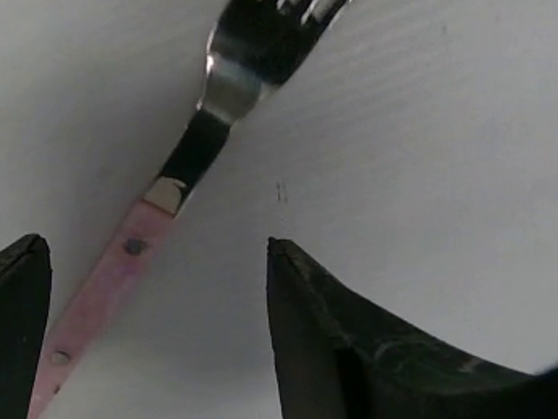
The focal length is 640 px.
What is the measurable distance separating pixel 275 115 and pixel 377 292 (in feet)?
0.216

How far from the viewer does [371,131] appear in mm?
171

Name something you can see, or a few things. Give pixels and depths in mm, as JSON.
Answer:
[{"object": "pink-handled fork", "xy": [296, 13], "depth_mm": 152}]

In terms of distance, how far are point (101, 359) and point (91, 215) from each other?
52 mm

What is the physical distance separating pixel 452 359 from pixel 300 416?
3.8cm

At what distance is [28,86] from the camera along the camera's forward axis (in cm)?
15.1

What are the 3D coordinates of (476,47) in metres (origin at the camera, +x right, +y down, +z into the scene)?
(0.048, -0.040, 0.164)

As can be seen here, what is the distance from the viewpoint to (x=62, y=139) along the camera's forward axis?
159 mm

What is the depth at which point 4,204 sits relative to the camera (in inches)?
6.50

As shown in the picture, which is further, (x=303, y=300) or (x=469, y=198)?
(x=469, y=198)

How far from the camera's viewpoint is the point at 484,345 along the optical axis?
0.701 ft

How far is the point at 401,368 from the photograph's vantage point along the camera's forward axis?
0.253 ft

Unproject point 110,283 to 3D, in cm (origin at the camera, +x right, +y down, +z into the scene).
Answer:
(-4.8, 2.1, 17.9)

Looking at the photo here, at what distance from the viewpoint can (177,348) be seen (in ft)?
0.649

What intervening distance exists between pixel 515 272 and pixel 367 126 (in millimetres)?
68

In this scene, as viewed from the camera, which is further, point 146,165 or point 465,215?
point 465,215

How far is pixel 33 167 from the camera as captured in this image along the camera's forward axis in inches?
6.35

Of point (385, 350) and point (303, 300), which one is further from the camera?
point (303, 300)
